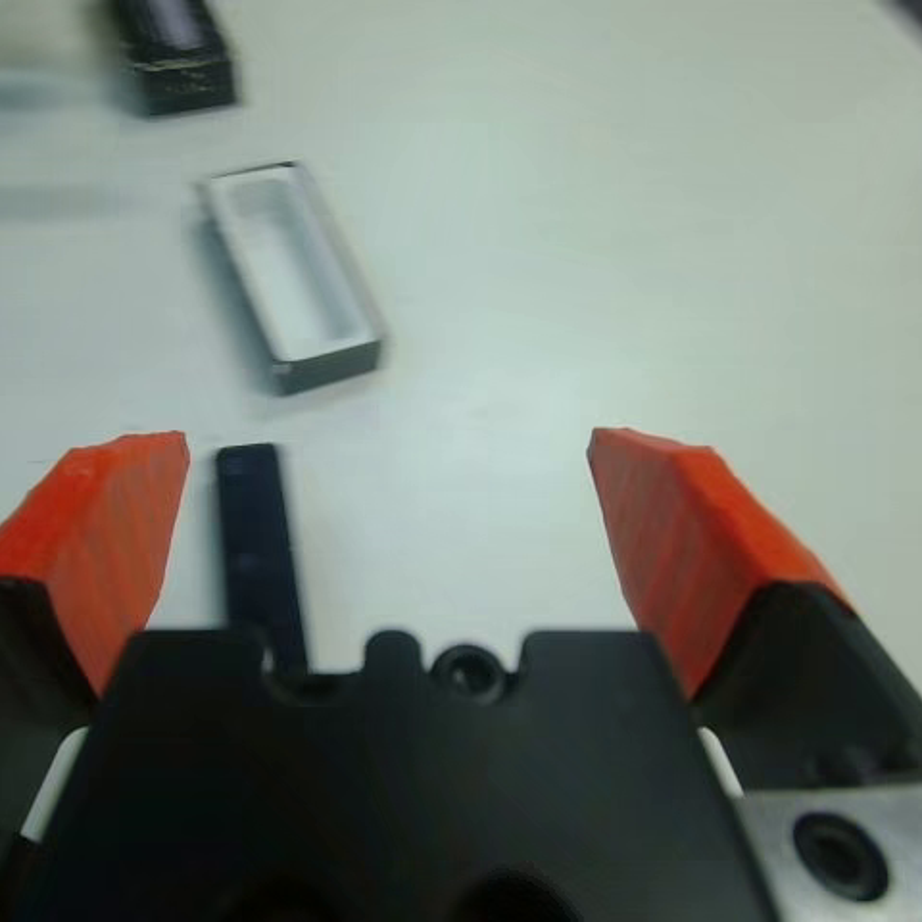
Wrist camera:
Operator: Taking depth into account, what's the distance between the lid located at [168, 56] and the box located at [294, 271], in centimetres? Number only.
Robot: 12
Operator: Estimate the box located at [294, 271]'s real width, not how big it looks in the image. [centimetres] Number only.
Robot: 5
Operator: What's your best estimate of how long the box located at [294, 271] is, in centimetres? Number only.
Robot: 11
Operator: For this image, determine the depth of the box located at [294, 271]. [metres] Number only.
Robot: 0.26
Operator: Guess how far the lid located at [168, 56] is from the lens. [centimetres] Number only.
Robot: 27
